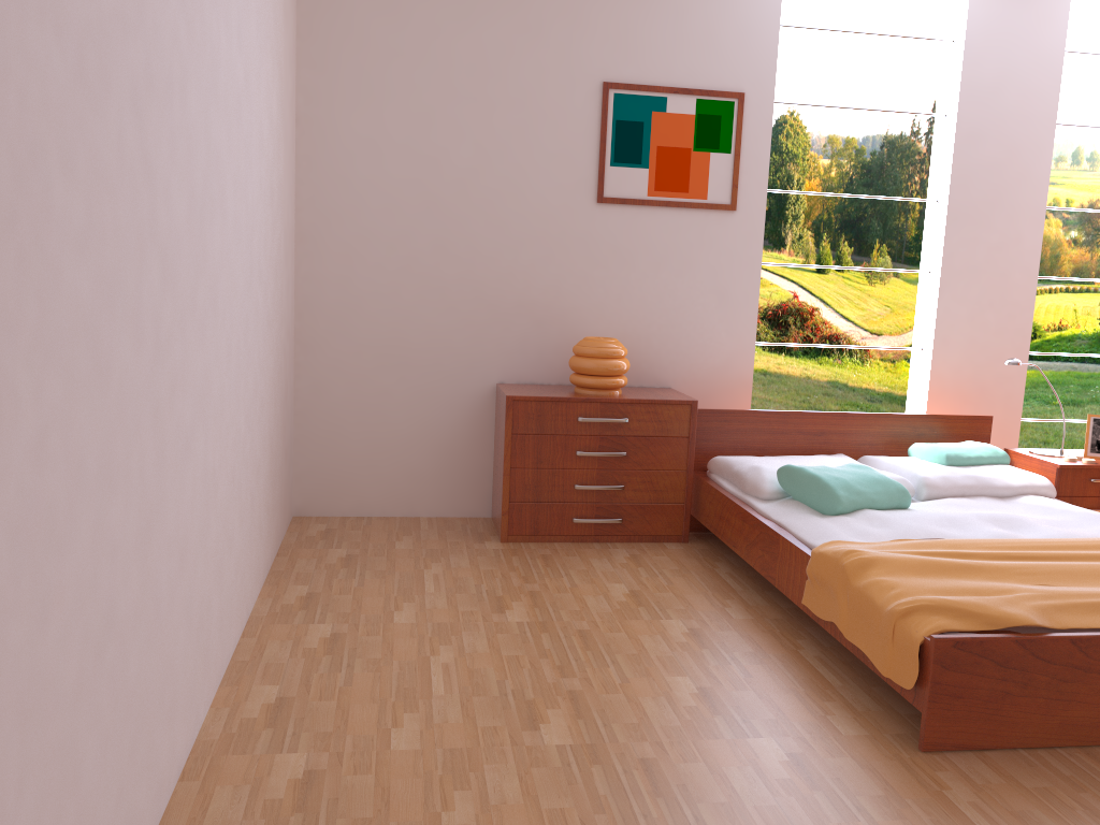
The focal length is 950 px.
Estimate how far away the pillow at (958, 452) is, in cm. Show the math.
Opposite edges: (908, 453), (1007, 453)
Actual size ≈ 43.3 cm
Size in pixels = 1007 - 908 = 99 px
Distance = focal length · actual size / size in pixels = 950 · 43.3 / 99 = 415.5 cm
